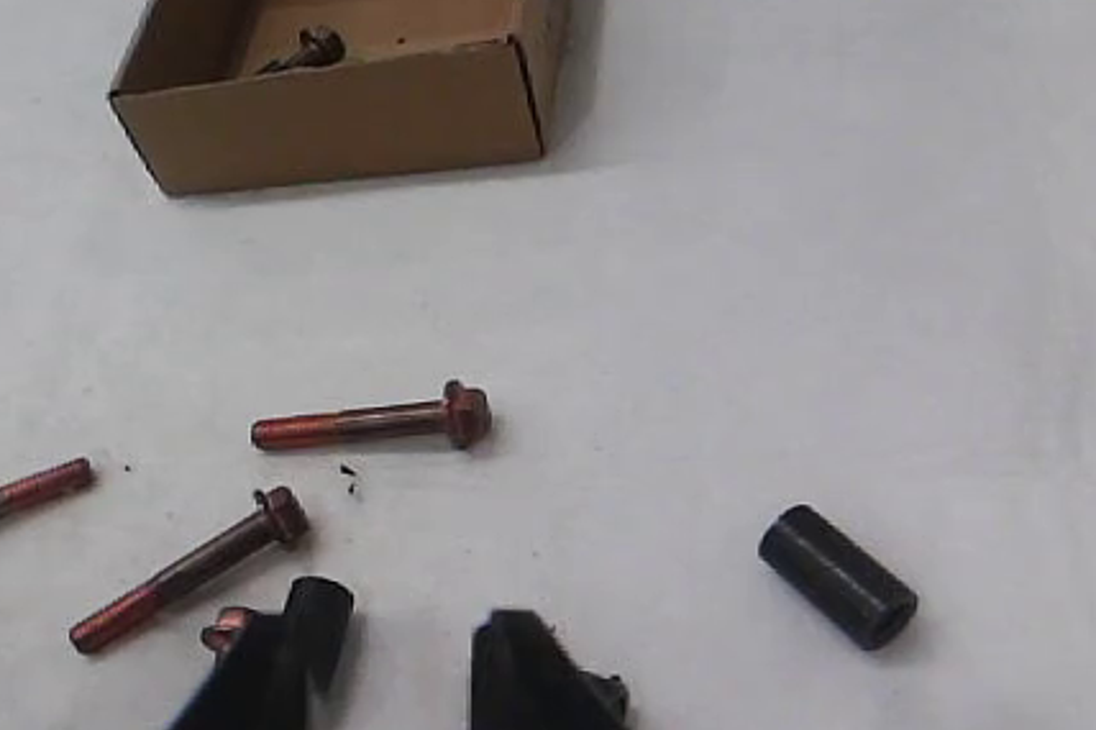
the loose sleeve_width (cm) ... 1.8
range to the loose sleeve (cm) ... 29.5
